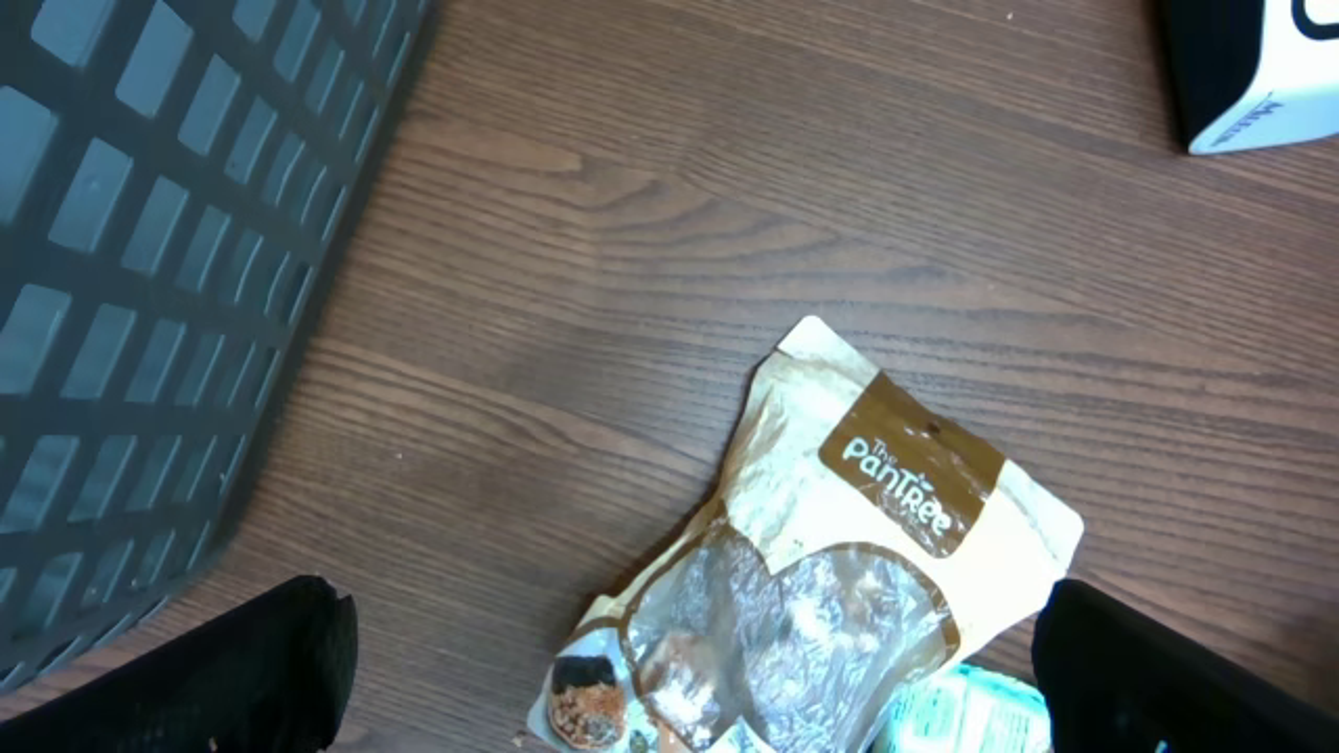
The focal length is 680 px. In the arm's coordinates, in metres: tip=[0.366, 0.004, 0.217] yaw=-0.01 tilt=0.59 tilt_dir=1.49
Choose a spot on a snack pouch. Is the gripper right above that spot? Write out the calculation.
Snack pouch: at (848, 574)
Spot straight below the gripper: (646, 512)
Gap right in the picture ≈ 0.084 m
Gap up in the picture ≈ -0.022 m
Picture right, in the arm's axes = (cos(yaw), sin(yaw)) = (cos(-0.01), sin(-0.01)) = (1.000, -0.010)
Picture up, in the arm's axes = (-sin(yaw), cos(yaw)) = (0.010, 1.000)
Move = gap right × picture right + gap up × picture up = 0.084 × (1.000, -0.010) + (-0.022) × (0.010, 1.000) = (0.084, -0.023) m
Target = tip + move = (0.366, 0.004) + (0.084, -0.023) = (0.450, -0.019) m
Length of the move = √(0.084² + (-0.023)²) = 0.087 m
Lined up (within 0.02 m)? 0.087 ≥ 0.02, so no
